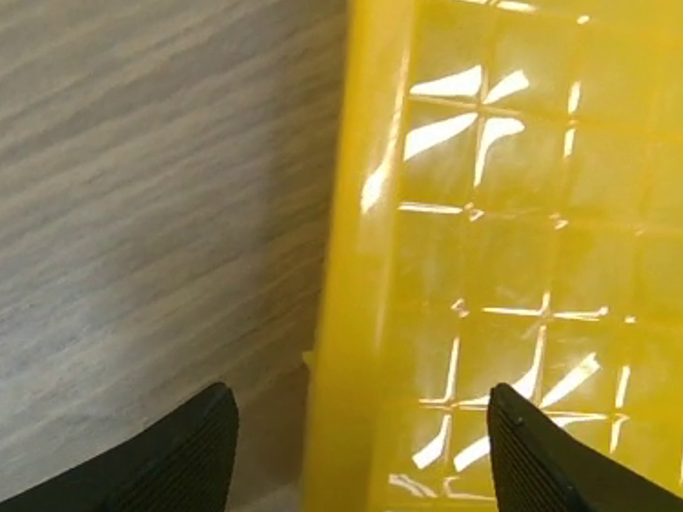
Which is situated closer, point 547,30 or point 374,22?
point 374,22

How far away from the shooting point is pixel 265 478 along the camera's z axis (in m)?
0.190

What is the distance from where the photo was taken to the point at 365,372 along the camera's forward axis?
131 millimetres

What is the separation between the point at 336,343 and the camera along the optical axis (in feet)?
0.426

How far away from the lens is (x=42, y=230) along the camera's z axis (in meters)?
0.179

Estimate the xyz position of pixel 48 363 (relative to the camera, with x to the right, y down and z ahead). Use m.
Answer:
(-0.073, 0.027, 0.180)

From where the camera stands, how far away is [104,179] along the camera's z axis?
181 millimetres

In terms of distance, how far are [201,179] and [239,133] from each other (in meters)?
0.015

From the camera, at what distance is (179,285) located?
18.5cm

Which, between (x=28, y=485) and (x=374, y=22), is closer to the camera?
(x=374, y=22)

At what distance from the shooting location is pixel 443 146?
19.5 centimetres

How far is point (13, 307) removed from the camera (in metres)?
0.179

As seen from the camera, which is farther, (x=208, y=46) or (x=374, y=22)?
(x=208, y=46)

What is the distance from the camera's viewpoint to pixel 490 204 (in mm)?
197

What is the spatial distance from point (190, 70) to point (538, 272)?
0.353 feet

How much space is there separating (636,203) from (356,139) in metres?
0.113

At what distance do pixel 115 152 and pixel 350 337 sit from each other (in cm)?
8.7

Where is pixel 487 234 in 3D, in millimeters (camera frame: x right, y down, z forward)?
(41, -6, 197)

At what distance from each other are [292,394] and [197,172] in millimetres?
63

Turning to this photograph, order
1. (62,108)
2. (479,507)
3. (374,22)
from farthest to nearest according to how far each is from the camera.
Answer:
1. (479,507)
2. (62,108)
3. (374,22)

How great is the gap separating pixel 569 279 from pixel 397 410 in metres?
0.062

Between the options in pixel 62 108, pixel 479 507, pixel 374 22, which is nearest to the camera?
pixel 374 22

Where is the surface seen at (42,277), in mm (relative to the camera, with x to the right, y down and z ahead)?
(-73, 6, 180)
